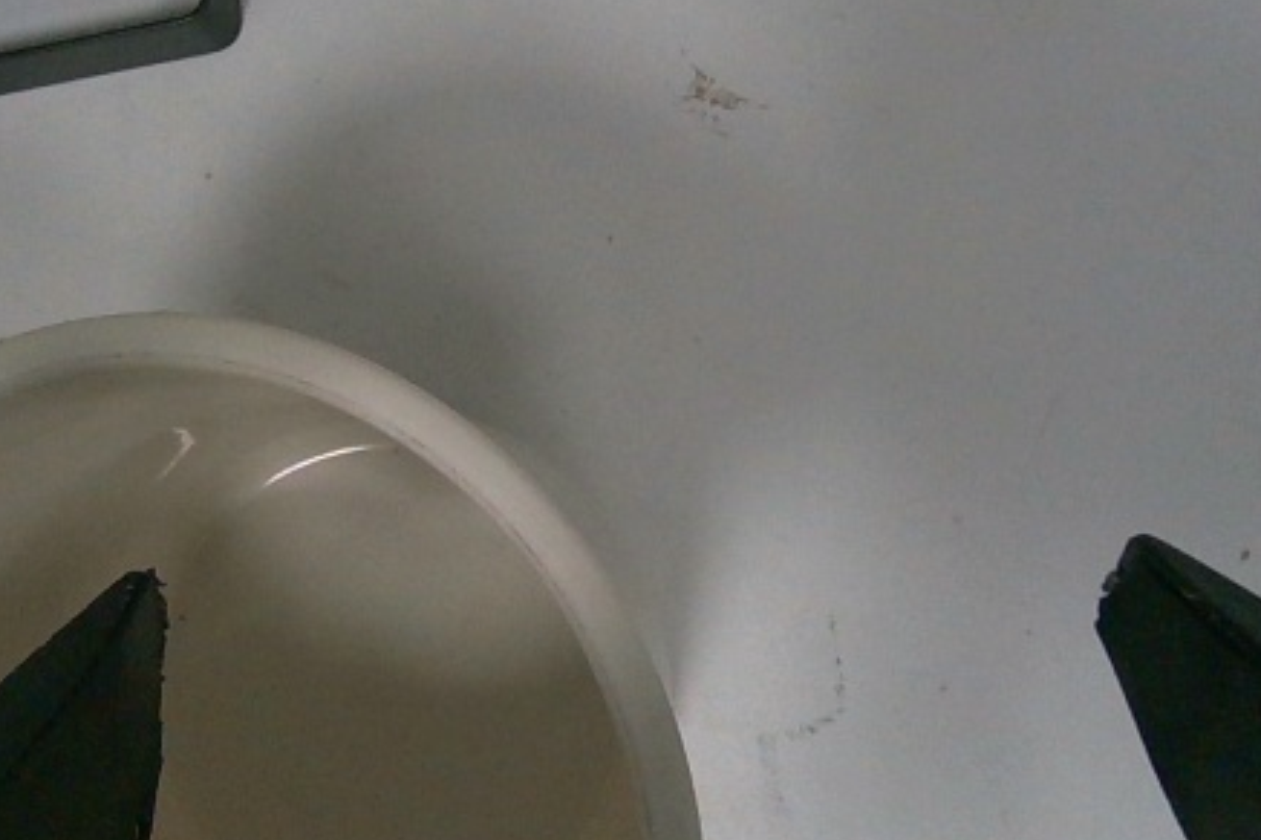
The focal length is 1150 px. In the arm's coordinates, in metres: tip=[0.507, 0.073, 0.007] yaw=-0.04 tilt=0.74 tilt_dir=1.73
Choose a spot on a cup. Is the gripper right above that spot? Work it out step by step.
Cup: pixel (347, 685)
Going straight down, the gripper lands at: (582, 577)
Offset right in the picture ~ -0.043 m
Offset up in the picture ~ -0.019 m
Picture right, in the arm's axes = (cos(yaw), sin(yaw)) = (cos(-0.04), sin(-0.04)) = (0.999, -0.040)
Picture up, in the arm's axes = (-sin(yaw), cos(yaw)) = (0.040, 0.999)
Move = offset right * picture right + offset up * picture up = -0.043 * (0.999, -0.040) + (-0.019) * (0.040, 0.999) = (-0.044, -0.017) m
New position = tip + move = (0.507, 0.073) + (-0.044, -0.017) = (0.463, 0.056) m
Length of the move = sqrt((-0.044)**2 + (-0.017)**2) = 0.047 m
Lined up (within 0.02 m)? 0.047 >= 0.02, so no
